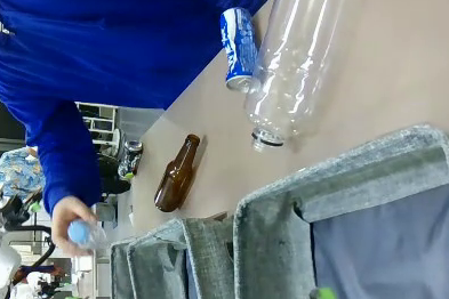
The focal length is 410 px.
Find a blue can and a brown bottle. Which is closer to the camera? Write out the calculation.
Blue can: pixel (238, 30), depth ≈ 58.4 cm
Brown bottle: pixel (174, 186), depth ≈ 82.2 cm
Depths: 58.4 < 82.2
Closer: blue can
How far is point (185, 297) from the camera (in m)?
0.794
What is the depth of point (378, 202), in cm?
36.6
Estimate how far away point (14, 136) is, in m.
5.255
